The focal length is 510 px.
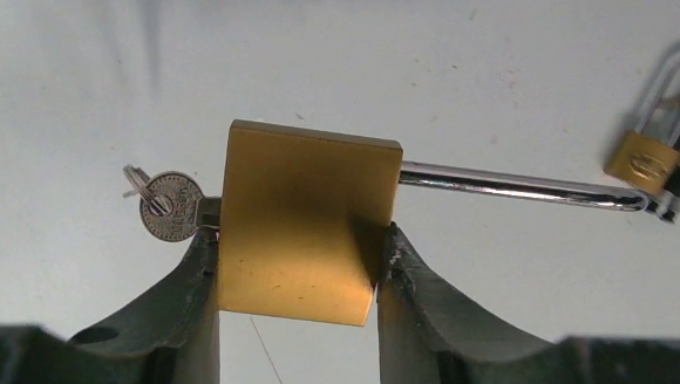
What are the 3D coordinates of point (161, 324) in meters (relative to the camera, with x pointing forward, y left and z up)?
(0.078, 0.028, -0.021)

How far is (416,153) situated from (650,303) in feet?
0.621

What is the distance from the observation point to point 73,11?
0.193 meters

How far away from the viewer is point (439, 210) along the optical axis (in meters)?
0.261

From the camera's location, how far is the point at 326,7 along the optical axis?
8.54 inches

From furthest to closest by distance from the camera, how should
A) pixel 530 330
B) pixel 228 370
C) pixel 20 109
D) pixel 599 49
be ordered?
pixel 530 330
pixel 599 49
pixel 20 109
pixel 228 370

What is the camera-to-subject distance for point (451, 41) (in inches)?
9.29

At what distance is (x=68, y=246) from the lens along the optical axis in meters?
0.220

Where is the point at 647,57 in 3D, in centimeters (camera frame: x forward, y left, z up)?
(26.5, -16.0, 7.0)

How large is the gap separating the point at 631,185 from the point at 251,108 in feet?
0.684

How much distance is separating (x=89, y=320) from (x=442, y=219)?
179 mm

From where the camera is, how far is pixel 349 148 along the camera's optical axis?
0.129 metres

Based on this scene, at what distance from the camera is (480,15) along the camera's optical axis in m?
0.236

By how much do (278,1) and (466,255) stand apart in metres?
0.161

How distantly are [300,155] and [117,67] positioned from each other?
11.9 centimetres

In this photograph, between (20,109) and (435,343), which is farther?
(20,109)

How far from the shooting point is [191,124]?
0.217m

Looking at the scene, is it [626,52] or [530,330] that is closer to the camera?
[626,52]

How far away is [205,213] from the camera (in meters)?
0.141

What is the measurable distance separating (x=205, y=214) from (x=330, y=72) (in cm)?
10.9

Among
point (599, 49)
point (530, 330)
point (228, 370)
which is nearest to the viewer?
point (228, 370)

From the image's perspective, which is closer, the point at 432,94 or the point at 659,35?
the point at 432,94

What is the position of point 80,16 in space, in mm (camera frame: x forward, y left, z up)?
(194, 104, 70)
